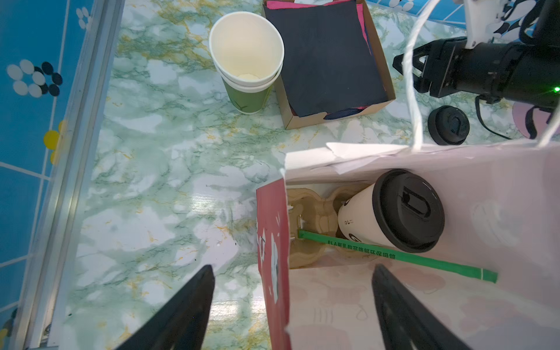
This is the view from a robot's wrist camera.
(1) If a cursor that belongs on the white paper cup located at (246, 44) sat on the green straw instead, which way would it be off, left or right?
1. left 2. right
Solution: 2
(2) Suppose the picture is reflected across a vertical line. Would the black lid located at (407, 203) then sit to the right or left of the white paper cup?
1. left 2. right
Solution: 1
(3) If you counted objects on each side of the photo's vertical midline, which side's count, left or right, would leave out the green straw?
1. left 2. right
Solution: 1
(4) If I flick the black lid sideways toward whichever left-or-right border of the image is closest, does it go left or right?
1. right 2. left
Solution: 1
